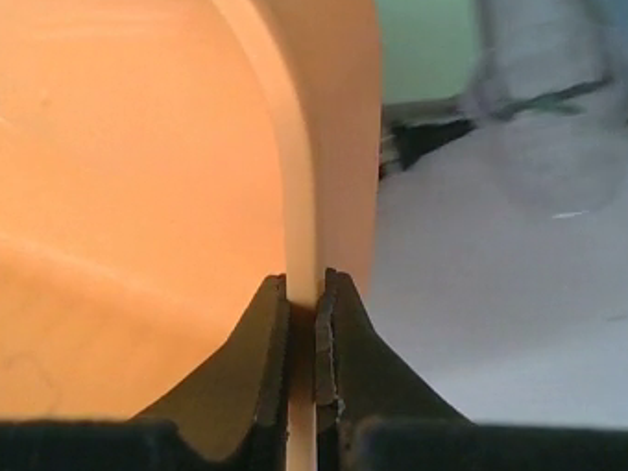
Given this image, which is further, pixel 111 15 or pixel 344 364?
pixel 111 15

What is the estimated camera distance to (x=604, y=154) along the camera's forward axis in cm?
38.6

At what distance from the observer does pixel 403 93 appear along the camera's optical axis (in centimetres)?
40.3

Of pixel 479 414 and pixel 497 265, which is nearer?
pixel 479 414

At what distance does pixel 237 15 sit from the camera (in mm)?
107

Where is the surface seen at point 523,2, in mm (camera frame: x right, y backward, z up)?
(145, -496, 161)

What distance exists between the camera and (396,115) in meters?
0.419

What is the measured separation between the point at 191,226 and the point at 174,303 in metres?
0.032

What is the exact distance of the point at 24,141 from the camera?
9.65 inches

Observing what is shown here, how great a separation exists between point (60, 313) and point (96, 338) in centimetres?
1.9

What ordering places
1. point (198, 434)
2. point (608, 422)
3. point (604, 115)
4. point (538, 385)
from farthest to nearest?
point (604, 115) > point (538, 385) > point (608, 422) > point (198, 434)

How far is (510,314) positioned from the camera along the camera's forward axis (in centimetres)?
35.2

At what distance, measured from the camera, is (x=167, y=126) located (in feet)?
0.699

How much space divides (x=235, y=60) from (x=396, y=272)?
0.752ft

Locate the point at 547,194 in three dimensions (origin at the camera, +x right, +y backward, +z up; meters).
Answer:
(0.124, -0.387, 0.022)

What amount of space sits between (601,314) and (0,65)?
0.269 metres

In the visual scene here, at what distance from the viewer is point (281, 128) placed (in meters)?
0.114

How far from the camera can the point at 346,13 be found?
15.3cm

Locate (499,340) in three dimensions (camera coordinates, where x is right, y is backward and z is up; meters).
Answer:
(0.088, -0.347, -0.050)

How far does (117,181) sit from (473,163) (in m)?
0.248

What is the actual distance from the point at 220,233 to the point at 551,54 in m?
0.309

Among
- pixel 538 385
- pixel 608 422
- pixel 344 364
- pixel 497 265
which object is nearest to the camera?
pixel 344 364

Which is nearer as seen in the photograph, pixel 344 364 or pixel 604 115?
pixel 344 364
